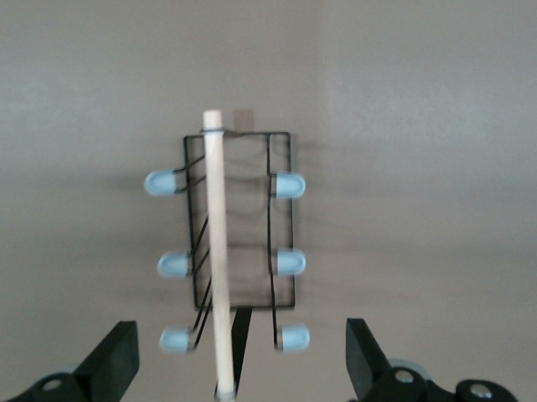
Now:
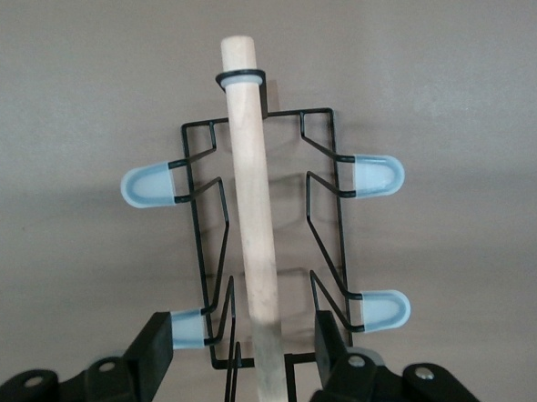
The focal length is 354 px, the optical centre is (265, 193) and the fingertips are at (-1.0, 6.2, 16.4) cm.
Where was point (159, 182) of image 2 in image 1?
[167, 181]
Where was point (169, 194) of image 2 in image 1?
[172, 188]
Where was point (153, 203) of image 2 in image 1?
[162, 193]
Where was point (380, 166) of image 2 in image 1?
[292, 181]
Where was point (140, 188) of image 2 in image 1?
[155, 184]
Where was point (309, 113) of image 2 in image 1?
[274, 134]
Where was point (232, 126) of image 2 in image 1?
[206, 161]
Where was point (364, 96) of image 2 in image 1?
[314, 125]
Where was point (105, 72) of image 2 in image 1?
[132, 95]
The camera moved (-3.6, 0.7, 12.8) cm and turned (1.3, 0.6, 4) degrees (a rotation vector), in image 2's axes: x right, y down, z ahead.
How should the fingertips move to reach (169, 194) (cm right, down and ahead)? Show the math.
Match in image 1: (172, 188)
Lens distortion: small
Without the rotation = (172, 188) rotated by (-1.3, -0.6, -4) degrees = (168, 203)
Shift in y = 203 - 194 = 9 px, too small to triangulate
Depth ≈ 16.4 cm
Right of the camera = (x - centre x) × depth / focal length = (169 - 265) × 16.4 / 354 = -4.4 cm
Down from the camera = (y - centre y) × depth / focal length = (194 - 193) × 16.4 / 354 = 0.0 cm
From the fingertips = (right, down, depth) - fingertips = (-4.4, 0.0, 16.4) - (-1.0, 6.2, 16.4) = (-3.4, -6.2, 0.0) cm
If I closed now, would that point be between the fingertips? no
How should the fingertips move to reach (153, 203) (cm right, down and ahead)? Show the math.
Match in image 1: (162, 193)
Lens distortion: small
Without the rotation = (162, 193) rotated by (-1.3, -0.6, -4) degrees = (158, 208)
Shift in x = 158 - 153 = 5 px, too small to triangulate
Depth ≈ 16.4 cm
Right of the camera = (x - centre x) × depth / focal length = (153 - 265) × 16.4 / 354 = -5.2 cm
Down from the camera = (y - centre y) × depth / focal length = (203 - 193) × 16.4 / 354 = 0.5 cm
From the fingertips = (right, down, depth) - fingertips = (-5.2, 0.5, 16.4) - (-1.0, 6.2, 16.4) = (-4.2, -5.7, 0.0) cm
If I closed now, would that point be between the fingertips? no
